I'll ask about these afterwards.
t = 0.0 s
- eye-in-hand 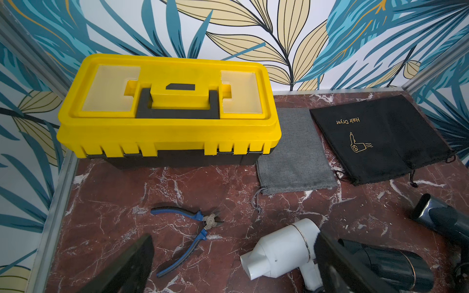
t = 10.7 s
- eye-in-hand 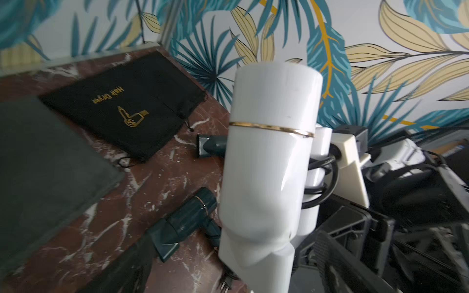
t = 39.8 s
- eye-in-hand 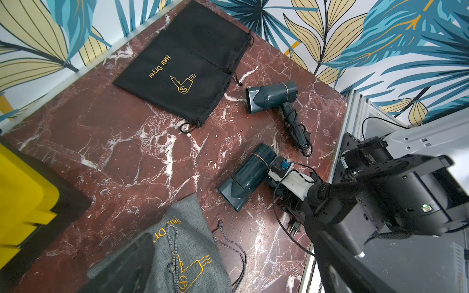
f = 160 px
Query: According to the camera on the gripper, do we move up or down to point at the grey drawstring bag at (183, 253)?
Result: Down
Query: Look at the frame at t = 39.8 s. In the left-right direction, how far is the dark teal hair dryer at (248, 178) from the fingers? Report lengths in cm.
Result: Right: 3.2 centimeters
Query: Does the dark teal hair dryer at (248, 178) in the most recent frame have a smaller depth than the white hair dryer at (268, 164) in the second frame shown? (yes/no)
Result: No
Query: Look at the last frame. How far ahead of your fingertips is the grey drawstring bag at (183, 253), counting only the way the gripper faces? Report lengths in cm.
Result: 11.5 centimeters
